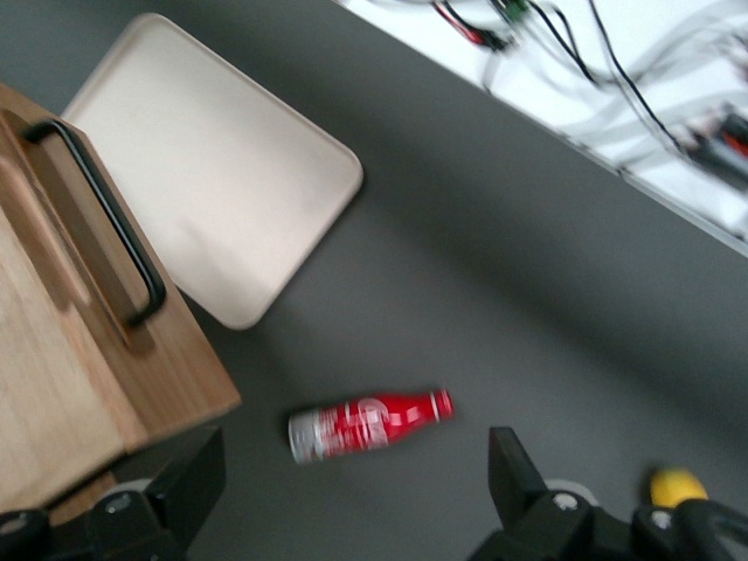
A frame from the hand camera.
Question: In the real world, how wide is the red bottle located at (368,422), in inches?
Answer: 2.2 in

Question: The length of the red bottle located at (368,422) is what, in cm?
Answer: 19.1 cm

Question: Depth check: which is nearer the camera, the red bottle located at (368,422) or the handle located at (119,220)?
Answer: the handle

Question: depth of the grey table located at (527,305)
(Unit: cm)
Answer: 53.4 cm

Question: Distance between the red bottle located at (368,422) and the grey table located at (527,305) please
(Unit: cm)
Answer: 23.0 cm

